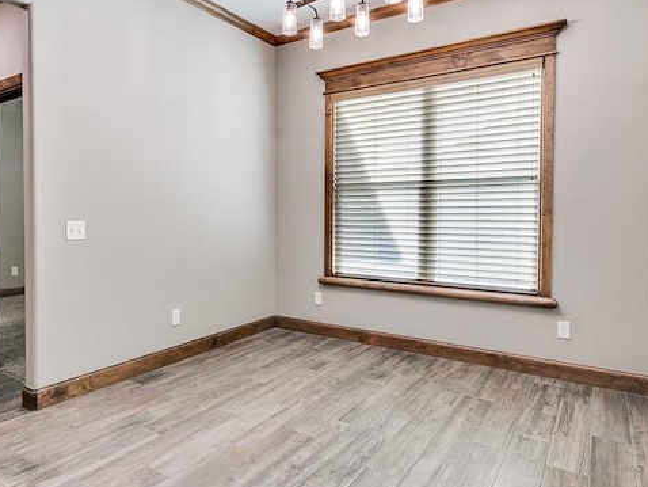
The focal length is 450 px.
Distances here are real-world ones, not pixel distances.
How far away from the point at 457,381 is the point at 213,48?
3.34m

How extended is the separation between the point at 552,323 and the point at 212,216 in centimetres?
281

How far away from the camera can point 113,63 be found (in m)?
3.03

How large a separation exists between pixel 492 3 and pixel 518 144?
3.64ft

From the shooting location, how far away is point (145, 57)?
3.25 m

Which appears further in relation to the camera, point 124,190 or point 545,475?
point 124,190

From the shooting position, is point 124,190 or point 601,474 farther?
point 124,190

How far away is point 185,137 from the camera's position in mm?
3620

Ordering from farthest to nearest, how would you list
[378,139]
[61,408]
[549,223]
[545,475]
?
[378,139], [549,223], [61,408], [545,475]

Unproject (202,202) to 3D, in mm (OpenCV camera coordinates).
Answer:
(-1047, -355, 3827)

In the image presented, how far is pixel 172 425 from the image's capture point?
2.59 metres

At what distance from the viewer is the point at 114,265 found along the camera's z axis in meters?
3.15

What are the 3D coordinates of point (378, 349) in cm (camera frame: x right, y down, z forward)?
(47, 91, 405)

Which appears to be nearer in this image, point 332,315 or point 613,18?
point 613,18

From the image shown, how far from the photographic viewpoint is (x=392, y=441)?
248 cm

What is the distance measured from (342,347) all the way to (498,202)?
70.9 inches

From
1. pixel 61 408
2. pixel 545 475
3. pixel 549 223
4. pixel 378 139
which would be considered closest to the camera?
pixel 545 475

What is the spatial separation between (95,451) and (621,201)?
3.49 meters

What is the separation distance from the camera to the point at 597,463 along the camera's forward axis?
2.29 meters

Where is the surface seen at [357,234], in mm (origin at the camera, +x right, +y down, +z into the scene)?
(306, -98, 4269)

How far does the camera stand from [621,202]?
308cm

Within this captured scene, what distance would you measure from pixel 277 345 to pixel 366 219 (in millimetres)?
1411

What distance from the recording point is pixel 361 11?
258cm
